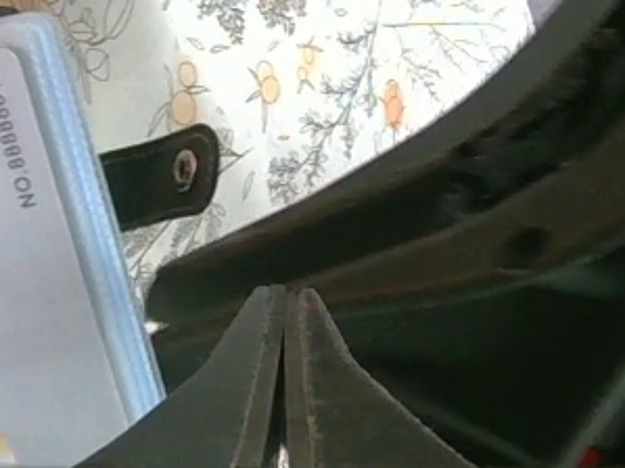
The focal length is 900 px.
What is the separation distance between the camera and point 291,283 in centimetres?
17.7

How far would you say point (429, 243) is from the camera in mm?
161

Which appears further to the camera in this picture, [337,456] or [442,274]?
[442,274]

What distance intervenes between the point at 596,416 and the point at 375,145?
0.758ft

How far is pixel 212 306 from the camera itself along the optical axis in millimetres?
196

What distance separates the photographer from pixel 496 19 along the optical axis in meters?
0.503

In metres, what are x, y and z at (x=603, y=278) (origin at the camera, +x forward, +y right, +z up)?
(0.153, 0.049, -0.007)

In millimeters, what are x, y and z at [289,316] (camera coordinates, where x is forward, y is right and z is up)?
(128, -3, -11)

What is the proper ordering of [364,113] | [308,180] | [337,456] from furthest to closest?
[364,113] > [308,180] > [337,456]

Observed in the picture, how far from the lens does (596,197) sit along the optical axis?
145 mm

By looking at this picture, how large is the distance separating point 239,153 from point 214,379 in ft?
0.657

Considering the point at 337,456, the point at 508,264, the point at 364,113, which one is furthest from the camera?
the point at 364,113

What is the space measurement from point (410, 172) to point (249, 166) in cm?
12.5

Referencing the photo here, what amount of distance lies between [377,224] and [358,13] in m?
0.203

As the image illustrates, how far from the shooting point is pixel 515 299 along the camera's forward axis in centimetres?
15.9

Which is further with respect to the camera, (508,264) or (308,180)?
(308,180)

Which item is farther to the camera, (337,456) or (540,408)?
(540,408)

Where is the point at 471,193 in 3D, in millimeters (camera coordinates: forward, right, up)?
(182, 32, 8)

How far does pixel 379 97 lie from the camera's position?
38.0cm

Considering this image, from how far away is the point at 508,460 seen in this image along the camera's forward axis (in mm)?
168

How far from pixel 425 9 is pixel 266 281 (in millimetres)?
267

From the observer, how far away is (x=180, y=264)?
19.5cm

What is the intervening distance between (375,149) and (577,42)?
0.675 ft
